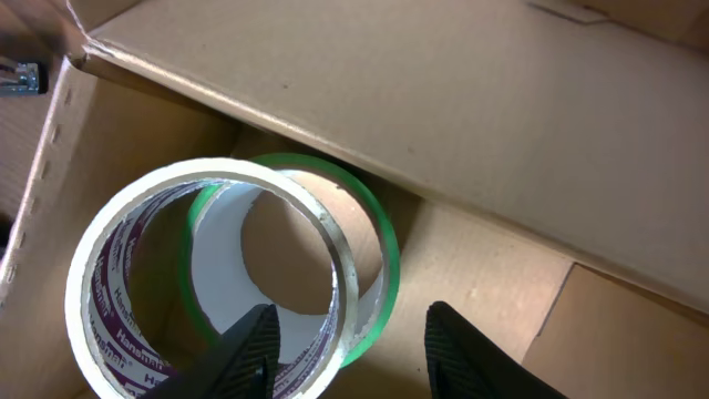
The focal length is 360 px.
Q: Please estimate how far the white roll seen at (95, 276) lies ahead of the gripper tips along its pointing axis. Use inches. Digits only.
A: 0.5
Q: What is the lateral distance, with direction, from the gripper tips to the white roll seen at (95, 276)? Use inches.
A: 3.0 to the left
